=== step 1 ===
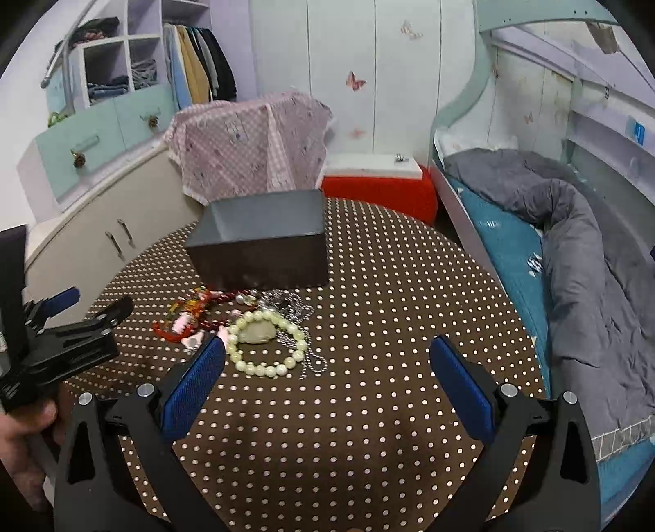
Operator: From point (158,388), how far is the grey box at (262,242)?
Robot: about 174 mm
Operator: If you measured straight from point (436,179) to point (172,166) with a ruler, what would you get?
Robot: about 1422 mm
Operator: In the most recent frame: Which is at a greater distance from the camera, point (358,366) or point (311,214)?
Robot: point (311,214)
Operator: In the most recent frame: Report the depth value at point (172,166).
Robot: about 870 mm
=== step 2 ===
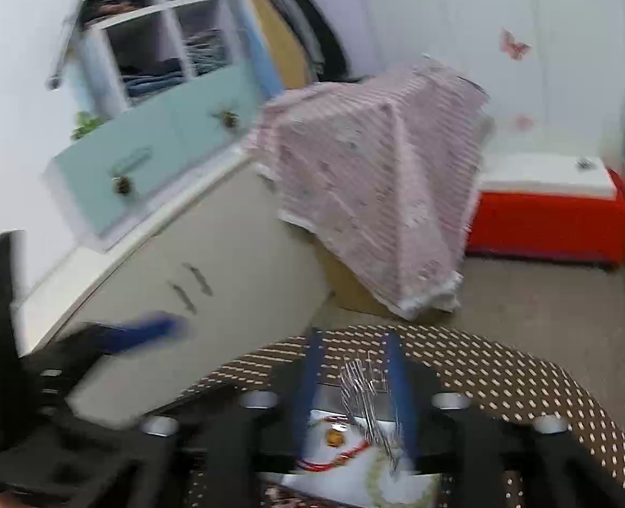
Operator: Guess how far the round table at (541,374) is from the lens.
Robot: about 239 mm
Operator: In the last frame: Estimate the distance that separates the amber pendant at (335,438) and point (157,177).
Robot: about 832 mm
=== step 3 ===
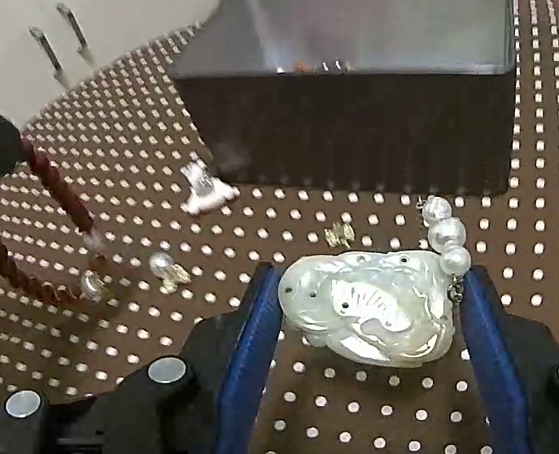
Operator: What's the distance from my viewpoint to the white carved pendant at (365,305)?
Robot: about 117 mm
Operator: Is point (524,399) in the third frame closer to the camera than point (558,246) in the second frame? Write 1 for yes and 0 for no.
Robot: 1
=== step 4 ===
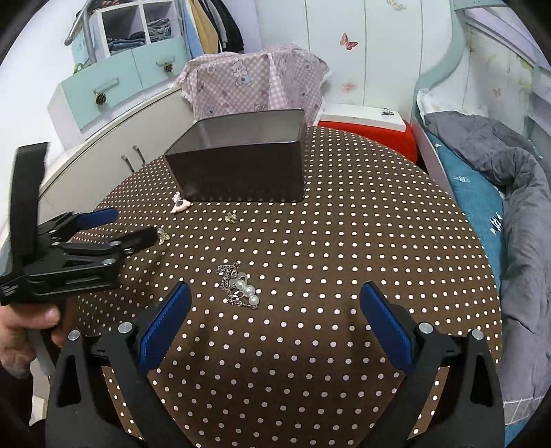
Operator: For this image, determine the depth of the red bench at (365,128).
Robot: about 1111 mm
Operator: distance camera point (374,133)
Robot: about 1107 mm
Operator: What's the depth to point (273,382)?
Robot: about 110 mm
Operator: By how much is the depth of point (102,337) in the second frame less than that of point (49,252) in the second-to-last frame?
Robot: 79 mm
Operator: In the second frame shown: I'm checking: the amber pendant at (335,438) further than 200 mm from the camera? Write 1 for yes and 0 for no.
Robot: 1
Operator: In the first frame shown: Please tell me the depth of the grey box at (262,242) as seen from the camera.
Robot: about 225 mm
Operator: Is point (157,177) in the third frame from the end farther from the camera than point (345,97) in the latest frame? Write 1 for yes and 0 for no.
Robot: 0
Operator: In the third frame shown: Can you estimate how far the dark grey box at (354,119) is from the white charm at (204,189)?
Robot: about 91 mm
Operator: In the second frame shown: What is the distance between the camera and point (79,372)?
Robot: about 154 mm
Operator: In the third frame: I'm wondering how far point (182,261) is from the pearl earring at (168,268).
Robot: about 11 mm
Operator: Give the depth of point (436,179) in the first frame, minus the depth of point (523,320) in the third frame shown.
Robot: 1289 mm
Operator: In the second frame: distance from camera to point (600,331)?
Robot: about 819 mm
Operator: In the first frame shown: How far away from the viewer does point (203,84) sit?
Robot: about 914 mm
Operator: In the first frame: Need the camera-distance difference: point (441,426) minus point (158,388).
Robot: about 87 mm
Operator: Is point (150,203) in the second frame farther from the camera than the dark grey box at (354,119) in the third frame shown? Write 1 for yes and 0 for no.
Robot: 1
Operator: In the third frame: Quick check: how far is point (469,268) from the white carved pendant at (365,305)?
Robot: about 27 mm
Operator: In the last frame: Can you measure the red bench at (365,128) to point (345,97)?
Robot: about 395 mm
